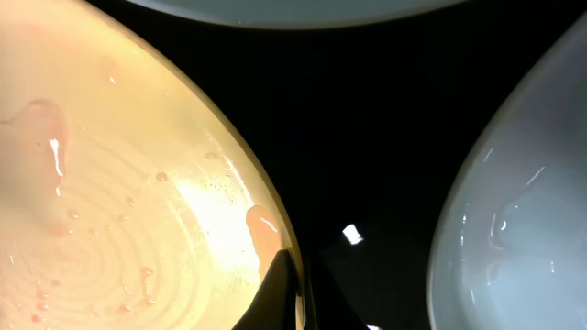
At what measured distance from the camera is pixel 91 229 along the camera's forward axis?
116 millimetres

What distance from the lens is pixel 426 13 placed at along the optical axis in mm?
68

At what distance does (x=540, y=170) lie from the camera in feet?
0.249

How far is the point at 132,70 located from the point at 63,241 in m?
0.079

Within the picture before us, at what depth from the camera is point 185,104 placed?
9.4 centimetres

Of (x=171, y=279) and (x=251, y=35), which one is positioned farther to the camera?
(x=171, y=279)

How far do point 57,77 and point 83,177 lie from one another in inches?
1.40

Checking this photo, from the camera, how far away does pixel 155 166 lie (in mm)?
103

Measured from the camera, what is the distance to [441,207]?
0.288 feet

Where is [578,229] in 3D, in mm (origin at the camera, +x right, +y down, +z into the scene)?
(77, 18, 79)

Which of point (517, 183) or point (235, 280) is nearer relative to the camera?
point (517, 183)

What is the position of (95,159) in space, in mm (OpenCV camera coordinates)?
(-70, -2, 106)

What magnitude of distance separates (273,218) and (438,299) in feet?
0.202

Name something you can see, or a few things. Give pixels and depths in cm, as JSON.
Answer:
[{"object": "black tray floor", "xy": [368, 119], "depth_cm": 8.0}]

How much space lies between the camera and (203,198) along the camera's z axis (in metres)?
0.104

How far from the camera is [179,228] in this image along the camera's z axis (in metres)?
0.110
